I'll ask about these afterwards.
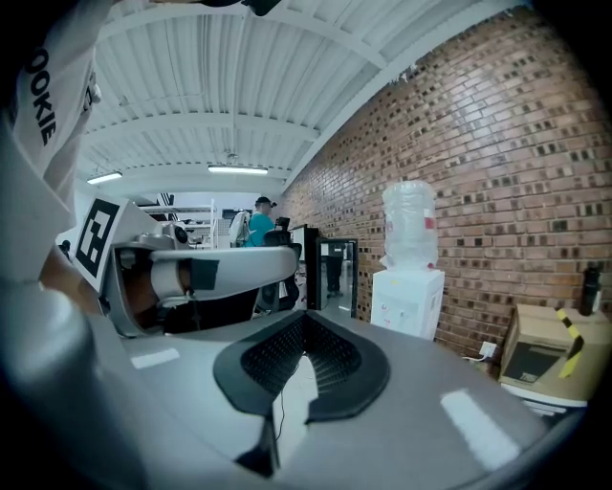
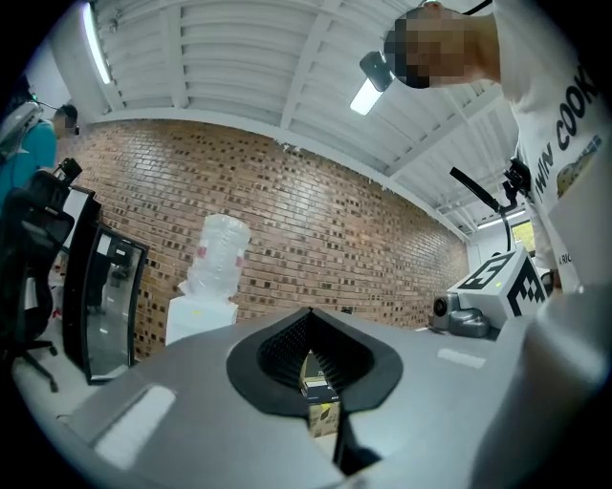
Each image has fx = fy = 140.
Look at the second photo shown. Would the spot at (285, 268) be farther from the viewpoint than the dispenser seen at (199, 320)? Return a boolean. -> True
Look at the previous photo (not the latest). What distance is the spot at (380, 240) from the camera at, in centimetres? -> 111.9 cm.
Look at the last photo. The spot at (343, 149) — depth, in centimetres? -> 175.5 cm.
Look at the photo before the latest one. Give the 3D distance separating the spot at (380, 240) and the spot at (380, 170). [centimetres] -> 58.9 cm.
